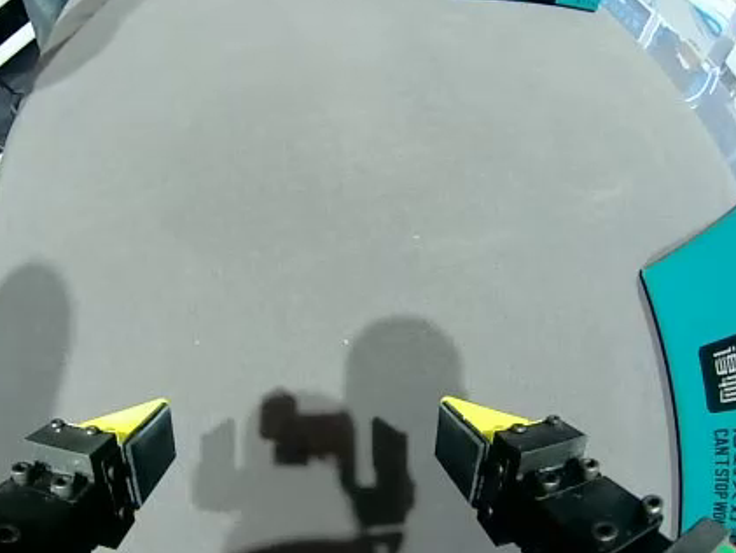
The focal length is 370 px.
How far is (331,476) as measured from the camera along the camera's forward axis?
0.203 m

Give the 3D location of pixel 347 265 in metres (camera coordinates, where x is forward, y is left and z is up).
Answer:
(0.250, 0.014, 0.008)

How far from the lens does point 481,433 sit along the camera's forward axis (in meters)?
0.087

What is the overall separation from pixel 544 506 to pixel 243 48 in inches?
16.66

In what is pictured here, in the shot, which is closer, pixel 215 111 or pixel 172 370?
pixel 172 370

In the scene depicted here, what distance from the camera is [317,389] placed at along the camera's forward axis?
0.221 meters

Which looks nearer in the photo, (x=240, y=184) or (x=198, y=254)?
(x=198, y=254)

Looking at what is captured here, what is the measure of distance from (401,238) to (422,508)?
0.594 ft

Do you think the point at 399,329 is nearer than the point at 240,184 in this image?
Yes

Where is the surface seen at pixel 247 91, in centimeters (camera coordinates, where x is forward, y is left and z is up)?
(30.0, 10.6, 17.2)

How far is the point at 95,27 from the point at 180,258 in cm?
46.6

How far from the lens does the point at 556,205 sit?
279 millimetres

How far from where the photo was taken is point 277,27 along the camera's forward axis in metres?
0.338

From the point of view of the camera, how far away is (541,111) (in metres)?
0.316

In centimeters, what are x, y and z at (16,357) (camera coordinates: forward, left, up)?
(20.0, 28.9, -7.2)

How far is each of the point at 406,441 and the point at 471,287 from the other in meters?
0.110

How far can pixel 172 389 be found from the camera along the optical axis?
0.695ft

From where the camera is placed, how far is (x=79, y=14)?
36.9 cm

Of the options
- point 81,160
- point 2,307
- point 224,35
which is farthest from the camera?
point 224,35

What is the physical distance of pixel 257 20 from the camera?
0.343 m

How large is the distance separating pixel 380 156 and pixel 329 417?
194 millimetres

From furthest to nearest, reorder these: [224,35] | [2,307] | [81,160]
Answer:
1. [224,35]
2. [81,160]
3. [2,307]

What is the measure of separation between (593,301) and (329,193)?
22.3cm
